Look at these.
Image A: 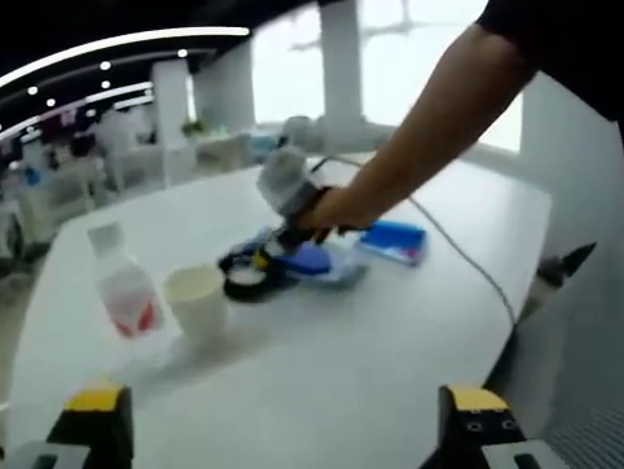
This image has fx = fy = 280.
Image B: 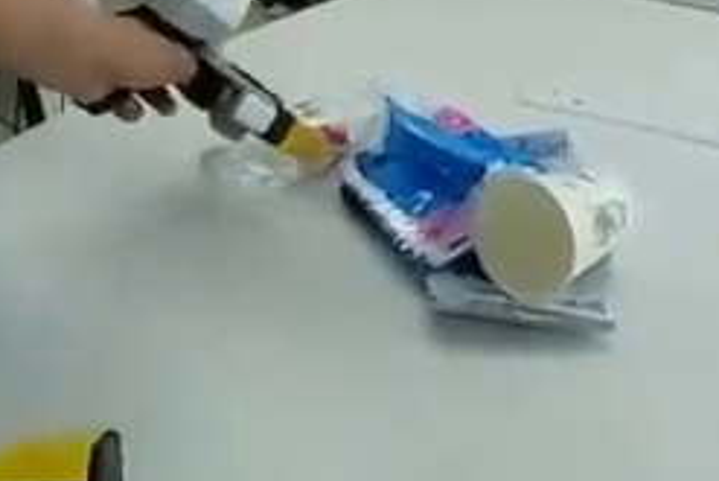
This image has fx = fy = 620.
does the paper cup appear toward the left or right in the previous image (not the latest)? Left.
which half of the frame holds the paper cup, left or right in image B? Right.
